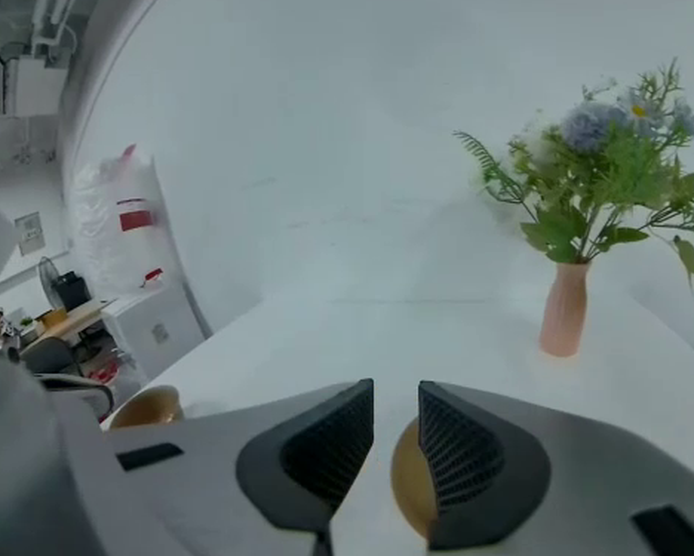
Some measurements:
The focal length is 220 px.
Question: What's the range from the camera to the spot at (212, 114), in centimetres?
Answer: I'd estimate 51 cm.

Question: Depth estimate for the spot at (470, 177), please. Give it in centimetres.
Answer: It's about 33 cm away.

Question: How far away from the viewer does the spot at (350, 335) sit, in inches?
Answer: About 15 in.

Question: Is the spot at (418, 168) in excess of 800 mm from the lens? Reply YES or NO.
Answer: NO

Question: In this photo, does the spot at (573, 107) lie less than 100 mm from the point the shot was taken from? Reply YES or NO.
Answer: NO

